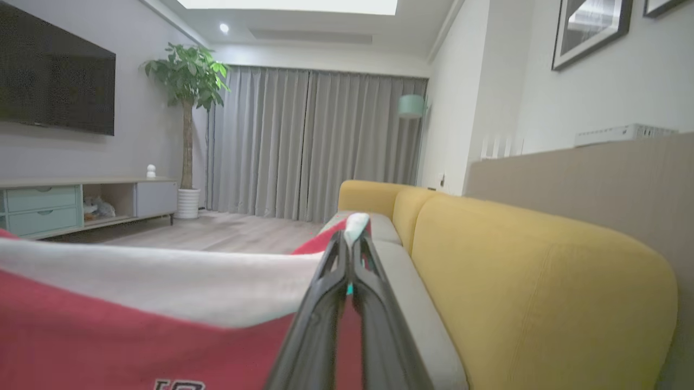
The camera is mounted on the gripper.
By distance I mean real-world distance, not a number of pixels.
Going straight from the spot at column 541, row 137 to the spot at column 618, row 89 covers 0.46 metres.
The distance separating the spot at column 436, row 111 and the spot at column 529, row 20 is roughly 1.19 metres.
In the real scene, the spot at column 109, row 113 and the spot at column 129, row 180 are separated by 0.64 metres, point to point.
